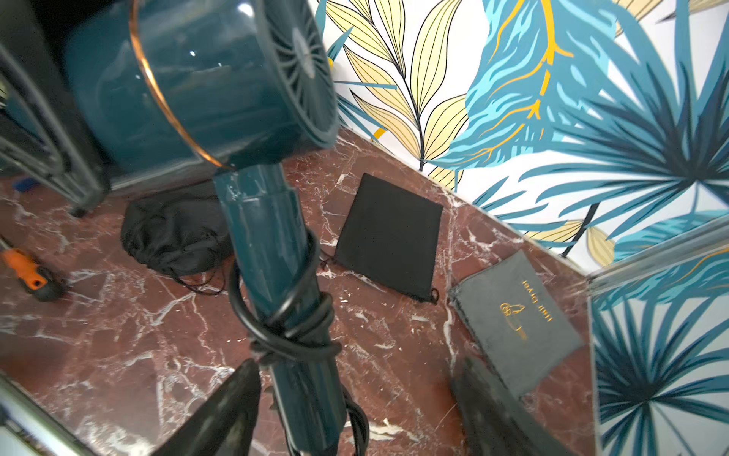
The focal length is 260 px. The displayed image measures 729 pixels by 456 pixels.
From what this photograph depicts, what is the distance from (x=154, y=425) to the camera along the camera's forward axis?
12.78 inches

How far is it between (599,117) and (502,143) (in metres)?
0.163

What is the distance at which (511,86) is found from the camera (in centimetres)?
51.4

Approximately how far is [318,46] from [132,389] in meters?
0.455

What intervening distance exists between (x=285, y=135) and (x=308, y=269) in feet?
0.164

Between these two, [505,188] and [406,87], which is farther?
[505,188]

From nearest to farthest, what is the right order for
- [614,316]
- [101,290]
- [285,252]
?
1. [285,252]
2. [101,290]
3. [614,316]

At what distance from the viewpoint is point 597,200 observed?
0.568 m

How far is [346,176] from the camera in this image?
621 mm

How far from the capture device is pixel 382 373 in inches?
16.53

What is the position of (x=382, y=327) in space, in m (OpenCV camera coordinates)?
(0.044, 0.172, 0.457)

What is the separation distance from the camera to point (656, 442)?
426 millimetres

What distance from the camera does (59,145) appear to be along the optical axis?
0.281ft

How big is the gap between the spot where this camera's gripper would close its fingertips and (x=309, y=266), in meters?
0.042

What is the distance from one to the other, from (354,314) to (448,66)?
509 millimetres

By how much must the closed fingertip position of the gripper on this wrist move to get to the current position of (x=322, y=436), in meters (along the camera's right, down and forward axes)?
(-0.017, 0.042, 0.024)

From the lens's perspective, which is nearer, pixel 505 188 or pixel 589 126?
pixel 589 126

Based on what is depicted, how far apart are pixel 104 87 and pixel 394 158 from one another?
0.657m

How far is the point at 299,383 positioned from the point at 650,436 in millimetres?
674

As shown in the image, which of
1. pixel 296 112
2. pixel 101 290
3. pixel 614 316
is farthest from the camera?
pixel 614 316

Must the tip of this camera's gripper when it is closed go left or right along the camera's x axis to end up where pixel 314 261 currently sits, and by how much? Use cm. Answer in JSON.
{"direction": "left", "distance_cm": 1.9}

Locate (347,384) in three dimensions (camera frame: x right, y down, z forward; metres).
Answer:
(-0.017, 0.233, 0.399)

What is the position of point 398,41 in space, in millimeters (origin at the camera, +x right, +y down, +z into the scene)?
(88, -368, 554)

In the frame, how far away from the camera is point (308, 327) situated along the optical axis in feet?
0.345

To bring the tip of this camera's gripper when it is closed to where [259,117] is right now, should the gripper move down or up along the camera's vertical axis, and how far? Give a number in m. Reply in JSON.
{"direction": "up", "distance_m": 0.083}

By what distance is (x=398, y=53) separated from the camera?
57.0cm
